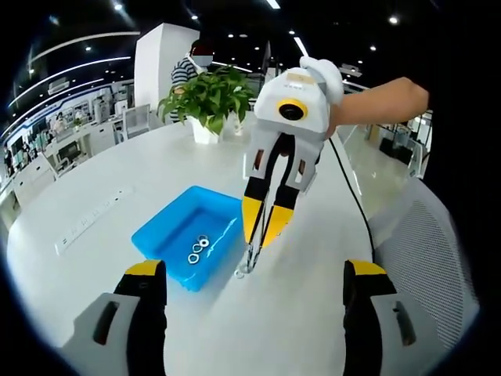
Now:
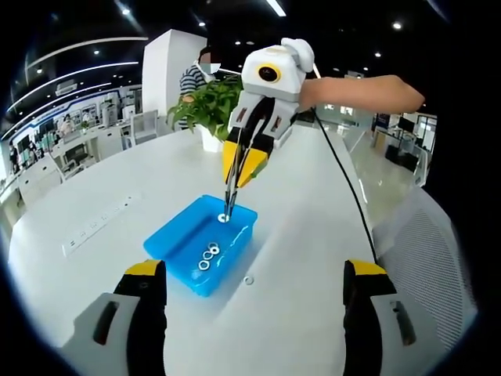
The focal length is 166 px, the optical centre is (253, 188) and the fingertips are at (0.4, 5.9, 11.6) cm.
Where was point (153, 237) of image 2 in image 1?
[141, 231]
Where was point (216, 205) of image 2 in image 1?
[205, 196]
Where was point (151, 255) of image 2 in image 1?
[140, 250]
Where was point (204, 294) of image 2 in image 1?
[194, 289]
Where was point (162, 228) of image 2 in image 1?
[150, 221]
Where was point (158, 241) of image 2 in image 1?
[146, 235]
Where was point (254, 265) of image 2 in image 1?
[245, 258]
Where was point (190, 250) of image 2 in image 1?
[179, 243]
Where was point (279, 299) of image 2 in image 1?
[272, 294]
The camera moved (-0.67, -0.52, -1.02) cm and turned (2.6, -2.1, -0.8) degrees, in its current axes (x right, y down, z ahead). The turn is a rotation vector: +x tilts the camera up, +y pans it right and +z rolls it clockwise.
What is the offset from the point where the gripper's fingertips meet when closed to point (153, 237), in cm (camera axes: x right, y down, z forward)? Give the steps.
Match in image 1: (141, 231)
Lens distortion: too large to triangulate
Depth by eye: about 21.6 cm
Right of the camera: about -15.7 cm
Down from the camera: about 7.7 cm
From the fingertips = (right, down, depth) - fingertips = (-15.7, 7.7, 21.6) - (0.4, 5.9, 11.6) = (-16.1, 1.8, 10.0) cm
Would the fingertips close on that exact spot? no
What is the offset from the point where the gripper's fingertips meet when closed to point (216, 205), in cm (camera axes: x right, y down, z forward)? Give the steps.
Match in image 1: (205, 196)
Lens distortion: small
Corrected for the turn = (205, 196) rotated by (-2.6, 2.1, 0.8) degrees = (211, 203)
Shift in x = 211 - 216 = -5 px, too small to triangulate
Depth by eye: about 32.1 cm
Right of the camera: about -7.4 cm
Down from the camera: about 3.4 cm
From the fingertips = (right, down, depth) - fingertips = (-7.4, 3.4, 32.1) - (0.4, 5.9, 11.6) = (-7.8, -2.5, 20.5) cm
Would the fingertips close on that exact spot? no
